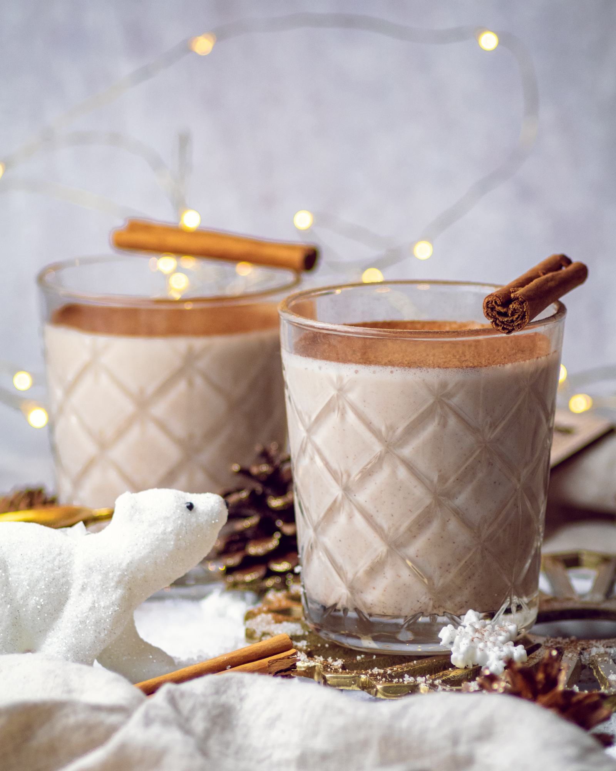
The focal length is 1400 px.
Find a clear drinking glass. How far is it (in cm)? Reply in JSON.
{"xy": [415, 457], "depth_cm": 38.4}
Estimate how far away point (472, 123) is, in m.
0.667
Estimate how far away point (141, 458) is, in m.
0.487
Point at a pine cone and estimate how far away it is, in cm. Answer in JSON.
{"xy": [259, 526], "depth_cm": 47.7}
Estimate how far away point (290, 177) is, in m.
0.693
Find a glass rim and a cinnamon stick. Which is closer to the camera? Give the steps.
Glass rim: at (405, 332), depth ≈ 37.3 cm
Cinnamon stick: at (213, 244), depth ≈ 50.9 cm
Comparison: 37.3 < 50.9
Closer to the camera: glass rim
